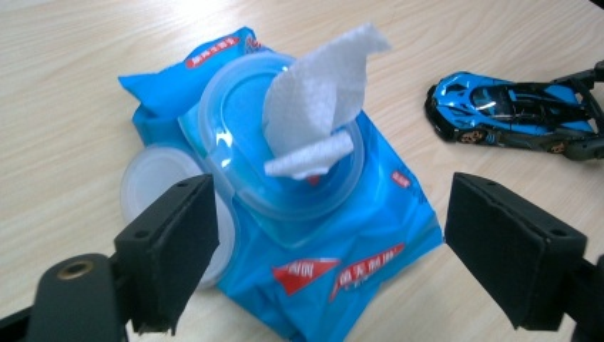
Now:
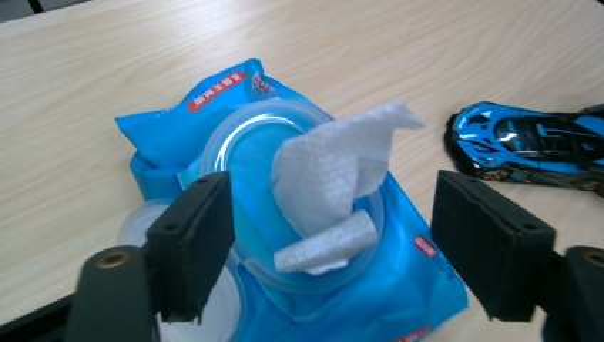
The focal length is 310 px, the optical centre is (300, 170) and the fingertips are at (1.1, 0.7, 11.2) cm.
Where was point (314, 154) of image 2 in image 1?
[299, 79]
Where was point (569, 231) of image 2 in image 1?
[537, 189]
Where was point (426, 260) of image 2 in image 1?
[402, 189]
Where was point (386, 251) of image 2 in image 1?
[367, 184]
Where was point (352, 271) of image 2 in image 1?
[337, 198]
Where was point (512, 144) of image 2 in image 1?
[487, 110]
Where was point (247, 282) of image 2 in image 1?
[241, 215]
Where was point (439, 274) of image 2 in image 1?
[412, 199]
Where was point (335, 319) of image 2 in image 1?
[321, 241]
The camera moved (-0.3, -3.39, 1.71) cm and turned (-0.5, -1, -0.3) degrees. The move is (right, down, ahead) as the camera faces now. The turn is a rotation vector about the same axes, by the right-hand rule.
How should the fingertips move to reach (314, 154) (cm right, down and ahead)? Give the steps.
Same point in image 1: (299, 79)
Lens distortion: small
Without the rotation = (299, 79) rotated by (0.5, 1, 0.3) degrees = (305, 76)
Parallax in y = 76 − 154 = -78 px
Pixels from centre = 76 − 170 = -94 px
Depth = (focal length × move down − pixels from centre × move ahead) ÷ parallax = (310 × (-3.39) − (-94) × 1.71) ÷ (-78) = (-1050.9 − (-160.74)) ÷ (-78) = -890.16 ÷ (-78) = 11.4 cm
Right of the camera = (x − centre x) × depth ÷ focal length = (314 − 300) × 11.4 ÷ 310 = 0.5 cm
Down from the camera = (y − centre y) × depth ÷ focal length = (154 − 170) × 11.4 ÷ 310 = -0.6 cm
Offset = (right, down, depth) − fingertips = (0.5, -0.6, 11.4) − (1.1, 0.7, 11.2) = (-0.6, -1.3, 0.2) cm
Between the fingers? maybe
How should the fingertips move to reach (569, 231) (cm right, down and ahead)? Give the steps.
Same point in image 1: (537, 189)
Lens distortion: small
Without the rotation = (537, 189) rotated by (0.5, 1, 0.3) degrees = (545, 188)
Parallax in y = 188 − 231 = -43 px
Pixels from centre = 188 − 170 = 18 px
Depth = (focal length × move down − pixels from centre × move ahead) ÷ parallax = (310 × (-3.39) − 18 × 1.71) ÷ (-43) = (-1050.9 − 30.78) ÷ (-43) = -1081.68 ÷ (-43) = 25.2 cm
Right of the camera ≈ 22.1 cm
Down from the camera ≈ 5.0 cm
Offset = (right, down, depth) − fingertips = (22.1, 5.0, 25.2) − (1.1, 0.7, 11.2) = (21.0, 4.3, 14.0) cm
Between the fingers? no
